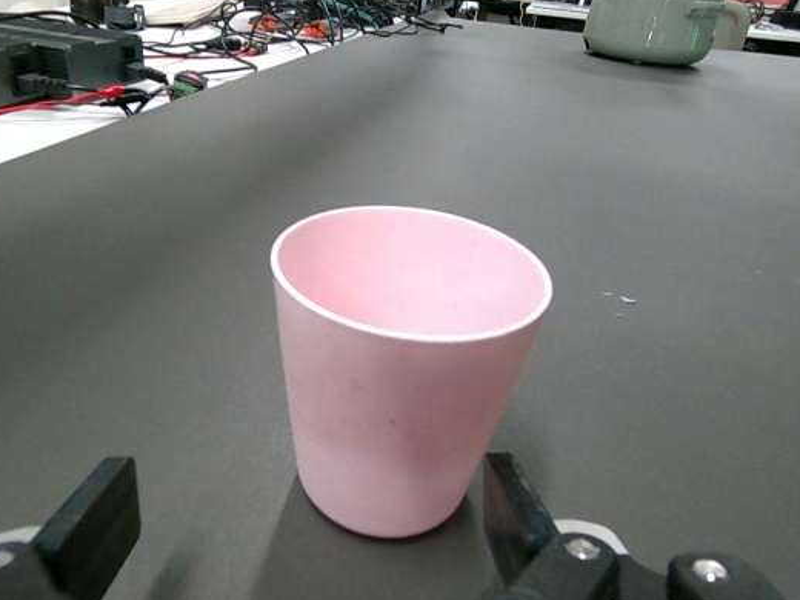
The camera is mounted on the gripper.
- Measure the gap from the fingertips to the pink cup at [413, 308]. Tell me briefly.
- The pink cup at [413, 308] sits 7.0 centimeters from the gripper's fingertips.
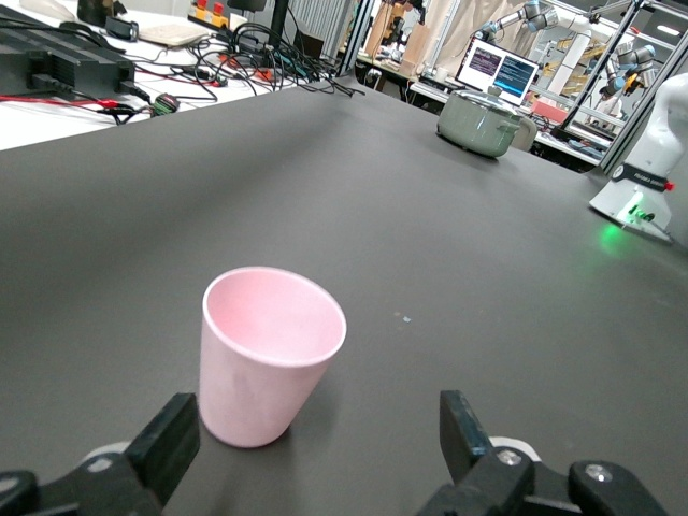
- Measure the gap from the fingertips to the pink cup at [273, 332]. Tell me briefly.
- The pink cup at [273, 332] sits 10.5 centimeters from the gripper's fingertips.
